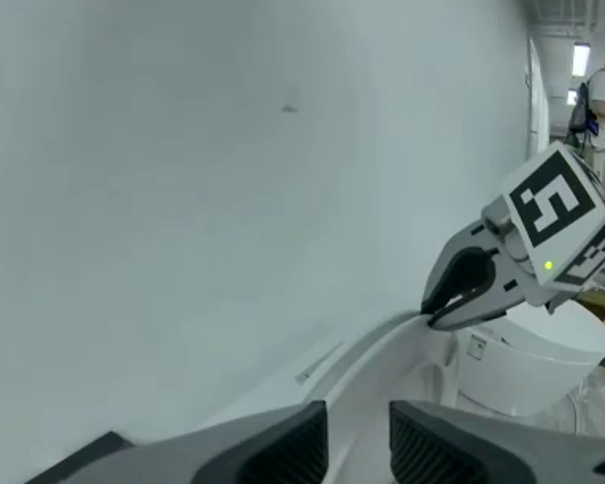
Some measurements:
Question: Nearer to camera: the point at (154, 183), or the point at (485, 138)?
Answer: The nearer one is the point at (154, 183).

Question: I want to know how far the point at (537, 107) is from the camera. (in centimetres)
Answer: 188.0 centimetres from the camera.

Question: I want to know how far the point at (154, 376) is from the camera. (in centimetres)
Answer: Approximately 30.4 centimetres.

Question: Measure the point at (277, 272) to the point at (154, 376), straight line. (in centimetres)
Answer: About 25.0 centimetres apart.

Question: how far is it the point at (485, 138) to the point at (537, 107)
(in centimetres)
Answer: roughly 238.8 centimetres

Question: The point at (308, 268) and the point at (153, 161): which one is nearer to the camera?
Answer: The point at (153, 161), I think.

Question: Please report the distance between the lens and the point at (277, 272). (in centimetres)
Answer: Somewhere near 40.9 centimetres.

